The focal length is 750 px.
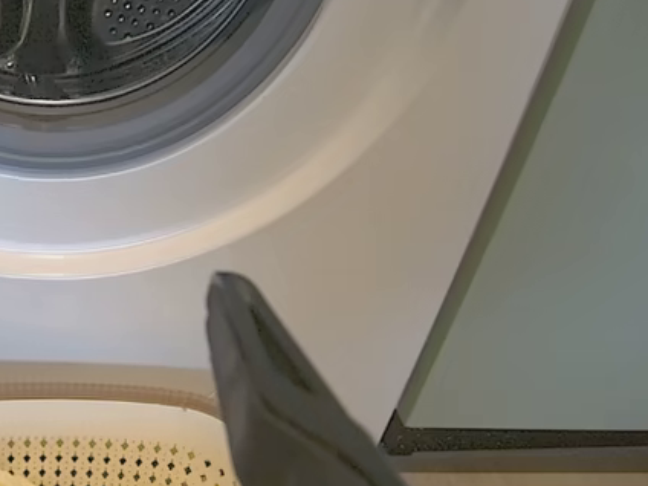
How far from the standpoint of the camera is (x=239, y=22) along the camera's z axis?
1.497 feet

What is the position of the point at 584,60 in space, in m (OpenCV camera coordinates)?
(0.149, -0.110, 0.510)

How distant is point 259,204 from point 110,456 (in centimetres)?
22.6

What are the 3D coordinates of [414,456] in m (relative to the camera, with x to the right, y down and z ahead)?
(0.076, 0.195, 0.763)

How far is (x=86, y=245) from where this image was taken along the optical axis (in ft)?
1.677

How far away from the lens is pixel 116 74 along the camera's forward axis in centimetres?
47.4

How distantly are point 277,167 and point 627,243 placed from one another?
26.0 centimetres

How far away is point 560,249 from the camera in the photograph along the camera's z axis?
606mm

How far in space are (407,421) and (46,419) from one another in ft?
0.999

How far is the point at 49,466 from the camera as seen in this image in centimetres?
55.6

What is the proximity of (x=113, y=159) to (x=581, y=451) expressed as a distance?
549 millimetres

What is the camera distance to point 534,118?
527 mm

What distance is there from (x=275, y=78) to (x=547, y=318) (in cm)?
29.7

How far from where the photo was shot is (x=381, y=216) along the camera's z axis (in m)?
0.543

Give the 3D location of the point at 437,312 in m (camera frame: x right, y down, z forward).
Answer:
(0.078, 0.051, 0.615)

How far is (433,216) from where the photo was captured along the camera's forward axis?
555 mm

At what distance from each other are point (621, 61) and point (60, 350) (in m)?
0.413

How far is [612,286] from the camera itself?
2.115ft
